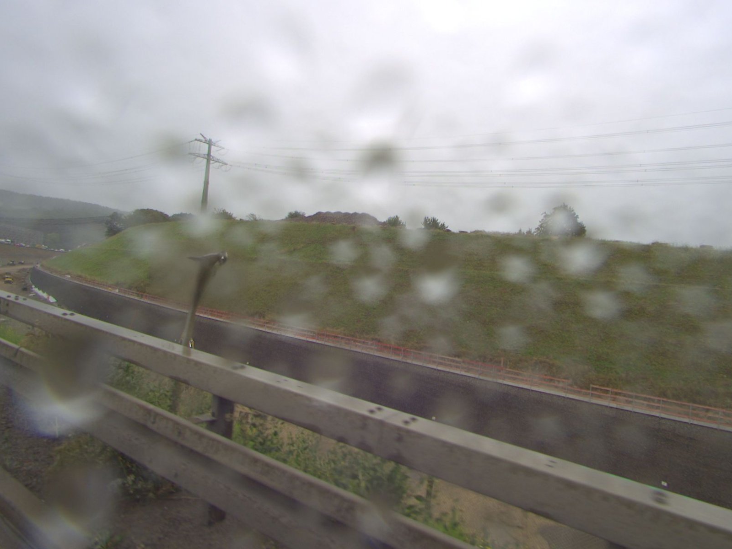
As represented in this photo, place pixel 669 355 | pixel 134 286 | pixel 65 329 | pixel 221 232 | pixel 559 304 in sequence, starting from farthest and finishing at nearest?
pixel 559 304
pixel 669 355
pixel 65 329
pixel 221 232
pixel 134 286

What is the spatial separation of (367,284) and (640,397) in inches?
1535

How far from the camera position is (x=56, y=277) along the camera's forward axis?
9.12ft

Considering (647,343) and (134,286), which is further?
(647,343)

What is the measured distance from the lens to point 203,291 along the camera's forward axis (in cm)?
318

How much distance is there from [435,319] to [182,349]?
29025 mm

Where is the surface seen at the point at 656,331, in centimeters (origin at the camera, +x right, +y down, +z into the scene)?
(2776, 527, 4162)

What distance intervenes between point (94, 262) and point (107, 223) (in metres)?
0.25

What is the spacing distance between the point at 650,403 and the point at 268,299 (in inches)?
1520

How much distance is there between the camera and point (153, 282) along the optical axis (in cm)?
304

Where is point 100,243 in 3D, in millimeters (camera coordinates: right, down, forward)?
(-1601, -181, 2830)

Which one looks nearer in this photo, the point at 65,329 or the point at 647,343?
the point at 65,329

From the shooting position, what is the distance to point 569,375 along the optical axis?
40.0 meters

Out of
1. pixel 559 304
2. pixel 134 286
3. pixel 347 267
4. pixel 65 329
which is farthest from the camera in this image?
pixel 347 267

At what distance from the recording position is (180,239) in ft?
10.3

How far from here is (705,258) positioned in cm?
5152

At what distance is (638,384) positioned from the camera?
36.9m

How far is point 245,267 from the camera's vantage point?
10.9ft

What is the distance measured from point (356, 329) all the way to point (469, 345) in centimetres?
1545

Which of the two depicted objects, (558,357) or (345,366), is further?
(345,366)

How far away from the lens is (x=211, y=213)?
3.35m

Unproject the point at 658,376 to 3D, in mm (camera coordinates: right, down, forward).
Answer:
(24939, 8345, 37066)

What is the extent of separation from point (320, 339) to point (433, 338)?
13784mm
